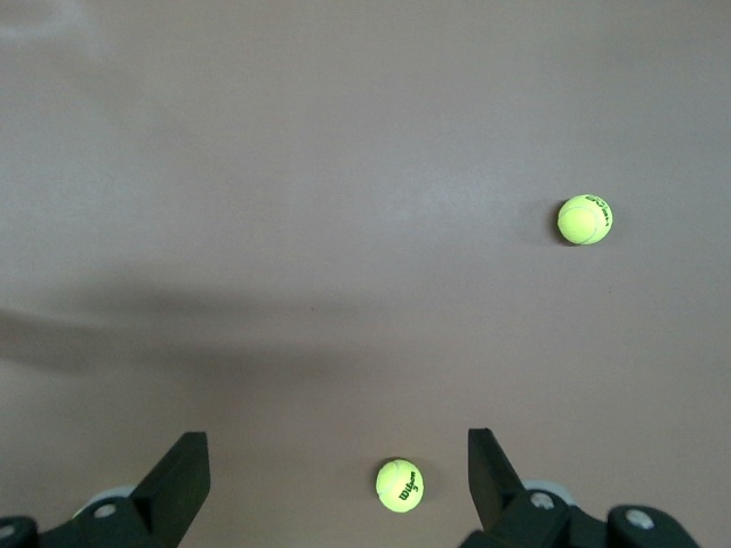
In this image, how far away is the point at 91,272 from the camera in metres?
0.66

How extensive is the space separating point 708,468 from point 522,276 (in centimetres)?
40.3

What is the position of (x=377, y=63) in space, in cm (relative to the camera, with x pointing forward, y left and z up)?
(61.3, -1.3, 29.6)

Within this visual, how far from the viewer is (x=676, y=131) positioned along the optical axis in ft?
2.00

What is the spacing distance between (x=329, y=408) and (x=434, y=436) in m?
0.16

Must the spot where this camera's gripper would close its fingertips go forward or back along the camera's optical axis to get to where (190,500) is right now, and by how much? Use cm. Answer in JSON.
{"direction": "back", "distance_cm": 2.7}

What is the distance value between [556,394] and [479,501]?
1.894 feet

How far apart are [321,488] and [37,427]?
1.481ft

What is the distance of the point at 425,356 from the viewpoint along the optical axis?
0.65 m

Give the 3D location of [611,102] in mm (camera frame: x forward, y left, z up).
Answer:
(608, -338, 241)

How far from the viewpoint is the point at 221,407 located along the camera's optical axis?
0.67m

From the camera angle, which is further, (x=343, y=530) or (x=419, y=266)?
(x=343, y=530)

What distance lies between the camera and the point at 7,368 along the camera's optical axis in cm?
67.2

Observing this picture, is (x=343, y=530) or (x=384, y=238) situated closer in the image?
(x=384, y=238)

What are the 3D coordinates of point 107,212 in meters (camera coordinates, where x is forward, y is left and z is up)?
(0.646, 0.383, 0.093)

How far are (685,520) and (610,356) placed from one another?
27.9cm

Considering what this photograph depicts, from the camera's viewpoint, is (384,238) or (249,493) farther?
(249,493)

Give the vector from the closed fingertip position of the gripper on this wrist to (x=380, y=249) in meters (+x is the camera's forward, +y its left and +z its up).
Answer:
(0.474, -0.029, 0.098)

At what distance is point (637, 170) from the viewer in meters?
0.61

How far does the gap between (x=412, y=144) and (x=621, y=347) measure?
1.385ft

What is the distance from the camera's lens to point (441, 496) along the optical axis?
0.67m

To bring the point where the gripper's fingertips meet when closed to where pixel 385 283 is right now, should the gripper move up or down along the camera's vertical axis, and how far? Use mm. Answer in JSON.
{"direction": "up", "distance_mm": 48}

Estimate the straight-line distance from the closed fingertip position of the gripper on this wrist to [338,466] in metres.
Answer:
0.56

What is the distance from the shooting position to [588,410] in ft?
2.13

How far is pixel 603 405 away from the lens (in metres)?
0.65
